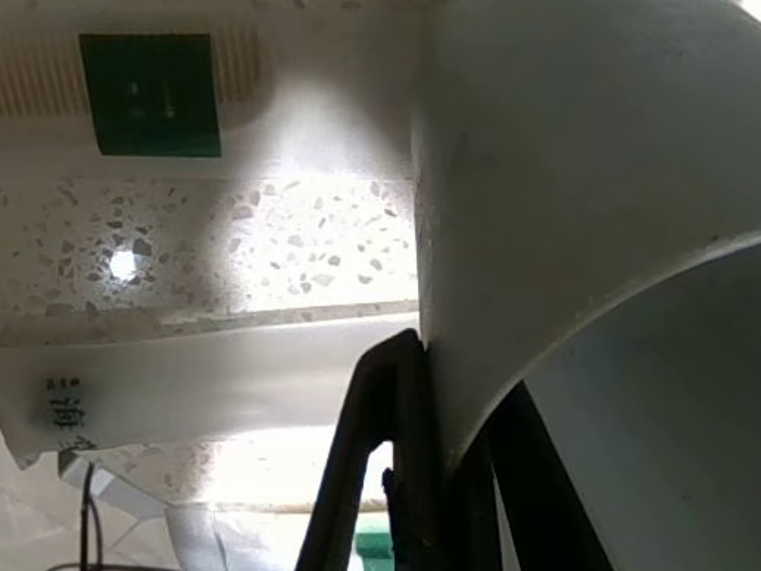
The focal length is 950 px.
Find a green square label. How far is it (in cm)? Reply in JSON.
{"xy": [146, 69], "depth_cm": 21.1}
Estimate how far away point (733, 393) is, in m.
0.17
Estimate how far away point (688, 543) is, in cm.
15.9
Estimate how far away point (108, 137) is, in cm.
22.1
